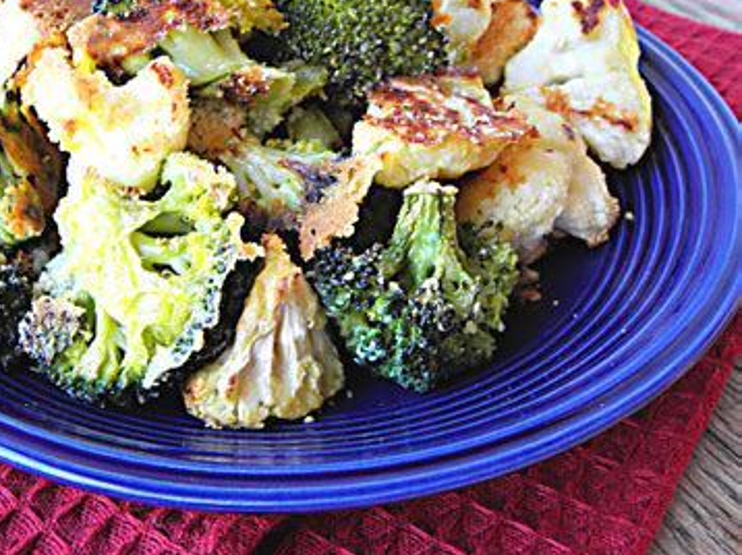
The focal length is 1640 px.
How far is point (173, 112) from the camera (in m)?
0.362
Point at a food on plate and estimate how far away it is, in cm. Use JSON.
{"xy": [251, 160], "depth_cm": 37.7}
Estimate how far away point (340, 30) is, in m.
0.390
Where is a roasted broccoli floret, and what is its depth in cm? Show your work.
Pixel: (135, 282)
Opposite edges: (67, 390), (210, 164)
Apparent size = √((210 - 67)² + (390 - 164)²) = 267 px
Actual size ≈ 5.9 cm
Depth = focal length · actual size / apparent size = 1640 · 5.9 / 267 = 36.2 cm
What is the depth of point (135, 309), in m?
0.359
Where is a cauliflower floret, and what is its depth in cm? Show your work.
Pixel: (270, 355)
Opposite edges: (237, 425), (303, 274)
Apparent size = √((303 - 237)² + (425 - 274)²) = 165 px
Actual size ≈ 3.6 cm
Depth = focal length · actual size / apparent size = 1640 · 3.6 / 165 = 35.8 cm
